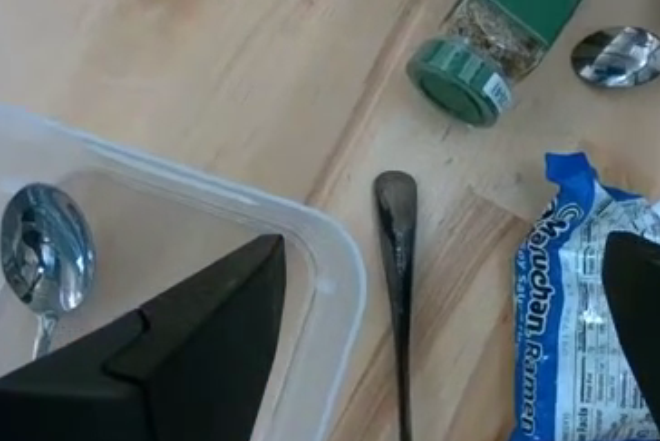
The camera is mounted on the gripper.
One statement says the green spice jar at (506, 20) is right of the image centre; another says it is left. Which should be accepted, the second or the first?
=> the first
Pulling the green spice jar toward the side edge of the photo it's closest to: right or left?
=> right
